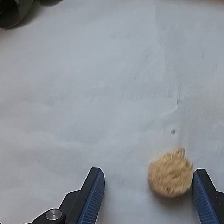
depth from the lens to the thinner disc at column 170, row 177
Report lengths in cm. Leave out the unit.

11.0

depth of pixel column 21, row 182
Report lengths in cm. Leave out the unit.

12.9

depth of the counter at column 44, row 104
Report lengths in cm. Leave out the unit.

15.3

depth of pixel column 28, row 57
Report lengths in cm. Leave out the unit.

17.5

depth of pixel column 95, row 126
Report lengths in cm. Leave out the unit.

14.2

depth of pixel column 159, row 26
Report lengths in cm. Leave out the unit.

17.9

